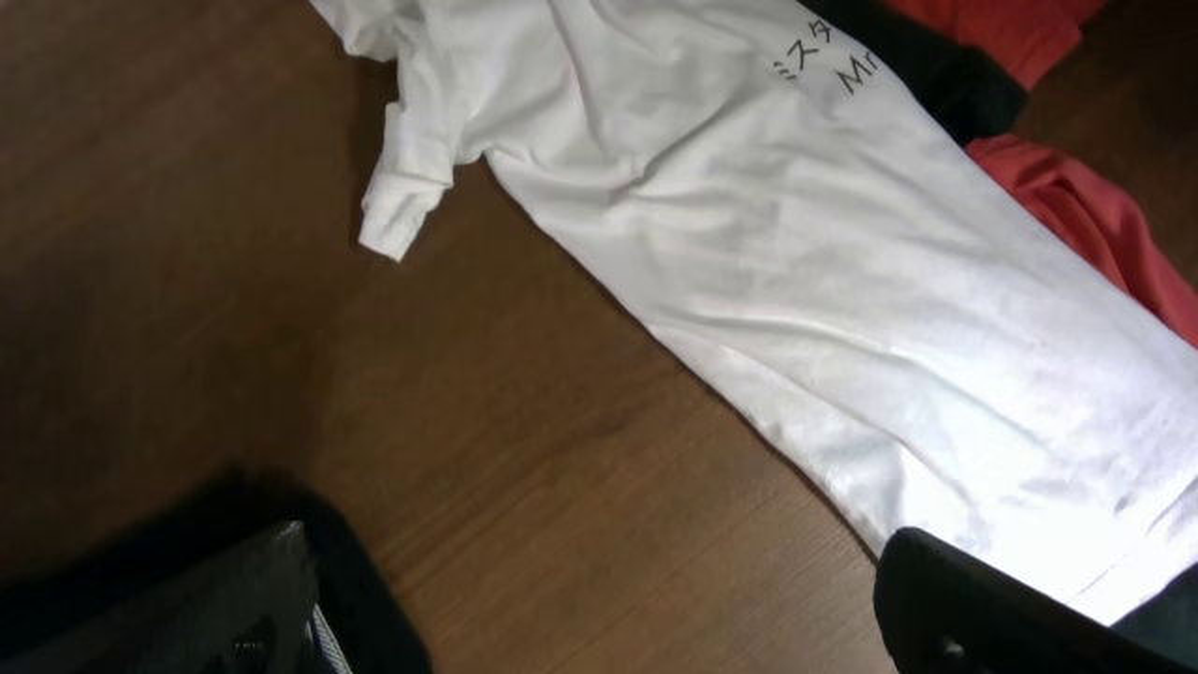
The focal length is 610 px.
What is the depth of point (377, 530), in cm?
30.5
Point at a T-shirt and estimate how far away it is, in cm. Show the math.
Position in the image: (805, 244)
Edges: (698, 376), (884, 66)
Size in the image = √((884 − 698)² + (376 − 66)²) = 362 px
Physical size ≈ 18.5 cm
Distance from the camera = focal length × physical size / size in the image = 610 × 18.5 / 362 = 31.2 cm
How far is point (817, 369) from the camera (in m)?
0.298
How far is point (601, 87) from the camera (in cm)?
32.0
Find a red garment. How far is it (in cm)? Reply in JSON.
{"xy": [1095, 216], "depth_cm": 30.9}
